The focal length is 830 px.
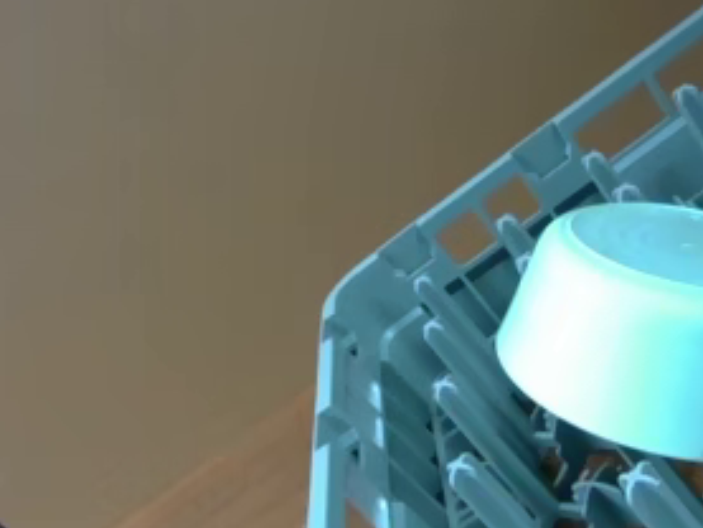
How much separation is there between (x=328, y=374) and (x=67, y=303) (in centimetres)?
33.9

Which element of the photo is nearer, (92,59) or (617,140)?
(617,140)

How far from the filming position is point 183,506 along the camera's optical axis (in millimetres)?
658

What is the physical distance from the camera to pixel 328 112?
601 millimetres

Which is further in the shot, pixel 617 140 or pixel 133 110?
pixel 133 110

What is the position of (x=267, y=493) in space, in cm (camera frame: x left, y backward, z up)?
(5.7, -57.4, -15.8)

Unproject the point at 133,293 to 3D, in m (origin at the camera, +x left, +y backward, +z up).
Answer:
(0.168, -0.653, -0.023)

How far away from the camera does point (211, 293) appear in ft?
2.140

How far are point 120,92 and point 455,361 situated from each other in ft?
1.137

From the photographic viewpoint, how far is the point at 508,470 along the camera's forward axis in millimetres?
337

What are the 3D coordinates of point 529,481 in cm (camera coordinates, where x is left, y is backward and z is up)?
(-7.5, -34.1, -9.1)

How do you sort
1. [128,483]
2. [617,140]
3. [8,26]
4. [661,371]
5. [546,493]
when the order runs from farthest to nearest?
[128,483] → [8,26] → [617,140] → [546,493] → [661,371]

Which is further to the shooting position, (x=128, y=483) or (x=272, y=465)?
(x=128, y=483)

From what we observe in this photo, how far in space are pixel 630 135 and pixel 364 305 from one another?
18.5 centimetres

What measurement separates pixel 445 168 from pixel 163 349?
0.266 metres

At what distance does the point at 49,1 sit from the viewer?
577 mm

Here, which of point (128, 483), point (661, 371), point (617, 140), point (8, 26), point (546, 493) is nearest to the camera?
point (661, 371)

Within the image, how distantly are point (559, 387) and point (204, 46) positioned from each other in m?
0.416

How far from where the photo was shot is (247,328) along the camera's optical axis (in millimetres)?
662

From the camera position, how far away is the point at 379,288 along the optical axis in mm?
469

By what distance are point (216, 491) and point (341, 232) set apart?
219 mm

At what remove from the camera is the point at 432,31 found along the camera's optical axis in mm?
579

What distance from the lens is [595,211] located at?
0.295 metres
